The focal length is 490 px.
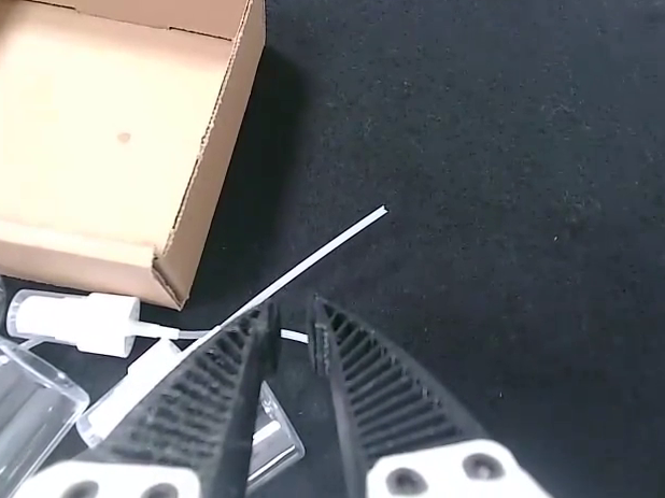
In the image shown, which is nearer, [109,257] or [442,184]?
[109,257]

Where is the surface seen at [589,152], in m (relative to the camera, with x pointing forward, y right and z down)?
(0.242, 0.125, -0.047)

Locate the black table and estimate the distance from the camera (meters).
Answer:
(503, 154), 0.238 meters

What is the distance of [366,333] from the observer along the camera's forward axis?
4.61 inches

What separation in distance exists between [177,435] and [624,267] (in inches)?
8.14

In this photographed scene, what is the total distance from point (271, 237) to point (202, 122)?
6.8 cm

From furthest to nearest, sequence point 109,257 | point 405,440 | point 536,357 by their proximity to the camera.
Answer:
point 536,357 > point 109,257 > point 405,440

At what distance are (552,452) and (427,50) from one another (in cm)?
19.9

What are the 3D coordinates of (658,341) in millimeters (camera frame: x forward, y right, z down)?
(208, 136, 39)

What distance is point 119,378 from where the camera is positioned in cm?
18.2

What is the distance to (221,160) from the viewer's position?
0.666 feet

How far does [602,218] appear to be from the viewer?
0.228m

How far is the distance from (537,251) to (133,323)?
171 millimetres

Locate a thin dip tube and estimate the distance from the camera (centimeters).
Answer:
(333, 245), 21.3 centimeters

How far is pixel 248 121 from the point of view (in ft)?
0.767

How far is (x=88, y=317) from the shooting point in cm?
17.5

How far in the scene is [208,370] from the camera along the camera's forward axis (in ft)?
0.343

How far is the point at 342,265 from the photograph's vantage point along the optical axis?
210 millimetres

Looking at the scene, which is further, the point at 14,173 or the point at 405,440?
the point at 14,173
